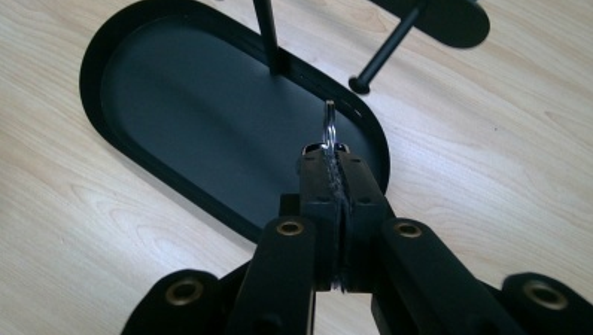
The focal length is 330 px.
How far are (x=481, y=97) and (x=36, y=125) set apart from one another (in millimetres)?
433

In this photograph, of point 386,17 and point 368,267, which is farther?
point 386,17

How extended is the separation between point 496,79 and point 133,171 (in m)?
0.361

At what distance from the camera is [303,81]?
1.018 ft

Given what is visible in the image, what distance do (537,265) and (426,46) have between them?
22.8cm

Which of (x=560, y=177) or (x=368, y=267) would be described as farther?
(x=560, y=177)

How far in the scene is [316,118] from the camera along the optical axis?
0.308 meters

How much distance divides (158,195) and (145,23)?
16.9 cm

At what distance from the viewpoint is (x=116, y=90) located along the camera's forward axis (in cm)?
31.5

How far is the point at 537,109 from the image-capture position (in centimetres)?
30.5

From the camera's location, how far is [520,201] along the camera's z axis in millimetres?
291

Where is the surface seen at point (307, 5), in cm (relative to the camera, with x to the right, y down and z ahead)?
(1.2, -16.5, 32.8)

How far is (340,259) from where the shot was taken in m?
0.084

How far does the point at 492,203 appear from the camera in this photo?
29.2 cm

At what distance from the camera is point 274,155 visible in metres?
0.305

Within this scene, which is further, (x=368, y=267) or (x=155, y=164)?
(x=155, y=164)

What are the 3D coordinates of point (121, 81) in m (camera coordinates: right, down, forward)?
(-0.170, -0.084, 0.316)

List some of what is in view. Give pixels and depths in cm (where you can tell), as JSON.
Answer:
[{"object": "ring", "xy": [330, 125]}, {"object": "tray", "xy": [210, 115], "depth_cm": 31.3}]
